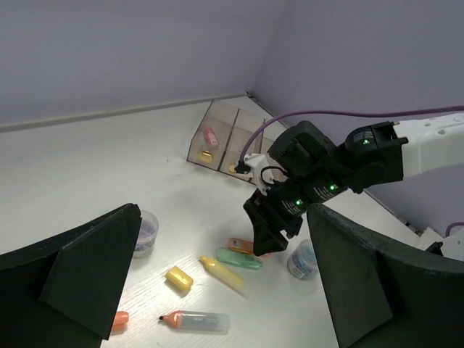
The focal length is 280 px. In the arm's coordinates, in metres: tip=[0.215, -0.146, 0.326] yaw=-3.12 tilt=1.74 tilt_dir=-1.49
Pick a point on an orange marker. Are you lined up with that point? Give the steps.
Orange marker: at (179, 319)
Spot straight below the gripper: below the image
Gap right in the image ≈ 0.021 m
Gap up in the image ≈ 0.068 m
Image right, in the arm's axes = (cos(yaw), sin(yaw)) = (cos(-3.12), sin(-3.12)) = (-1.000, -0.022)
Image up, in the arm's axes = (-sin(yaw), cos(yaw)) = (0.022, -1.000)
Move = gap right * image right + gap up * image up = 0.021 * (-1.000, -0.022) + 0.068 * (0.022, -1.000) = (-0.020, -0.068) m
Goal = tip + move = (0.215, -0.146) + (-0.020, -0.068) = (0.195, -0.214) m
Length of the move = sqrt((-0.020)^2 + (-0.068)^2) = 0.071 m
Lined up (within 0.02 m)? 0.071 >= 0.02, so no
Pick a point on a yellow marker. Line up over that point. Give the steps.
Yellow marker: at (213, 266)
Spot straight below the gripper: below the image
Gap right in the image ≈ 0.065 m
Gap up in the image ≈ 0.159 m
Image right, in the arm's axes = (cos(yaw), sin(yaw)) = (cos(-3.12), sin(-3.12)) = (-1.000, -0.022)
Image up, in the arm's axes = (-sin(yaw), cos(yaw)) = (0.022, -1.000)
Move = gap right * image right + gap up * image up = 0.065 * (-1.000, -0.022) + 0.159 * (0.022, -1.000) = (-0.062, -0.160) m
Goal = tip + move = (0.215, -0.146) + (-0.062, -0.160) = (0.153, -0.306) m
Length of the move = sqrt((-0.062)^2 + (-0.160)^2) = 0.172 m
Lined up to begin with (within 0.02 m)? 0.172 >= 0.02, so no
